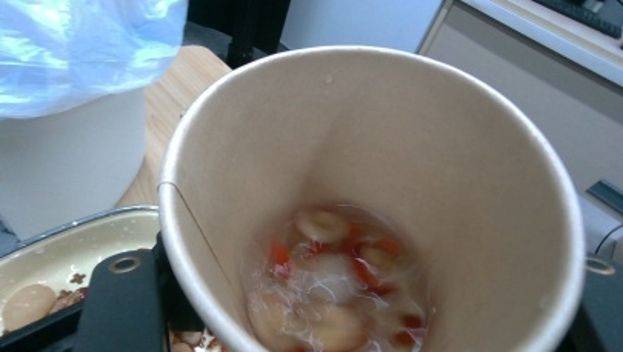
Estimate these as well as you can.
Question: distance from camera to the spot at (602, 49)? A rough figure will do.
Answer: 106 centimeters

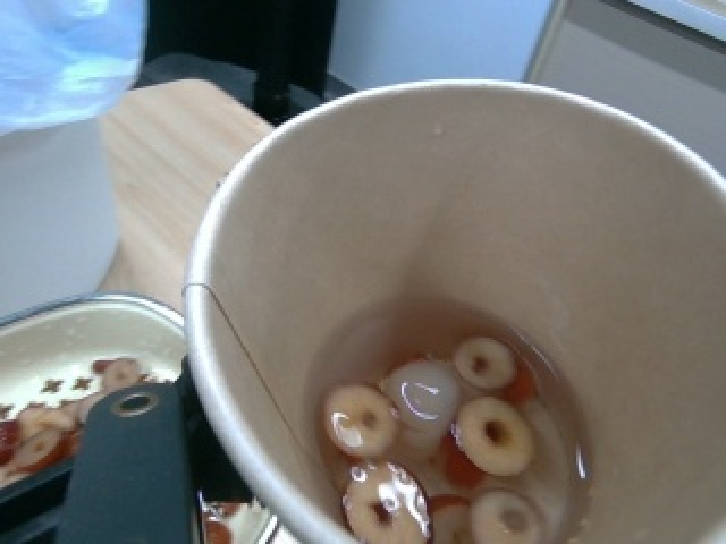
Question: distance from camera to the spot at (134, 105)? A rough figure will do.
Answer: 58 centimeters

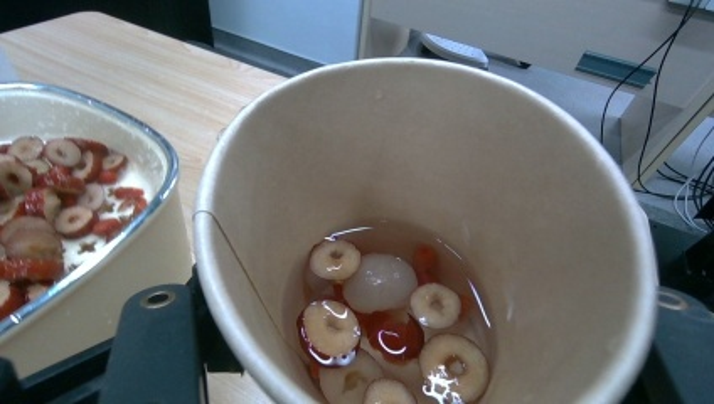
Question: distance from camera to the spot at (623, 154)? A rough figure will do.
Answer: 152 centimeters

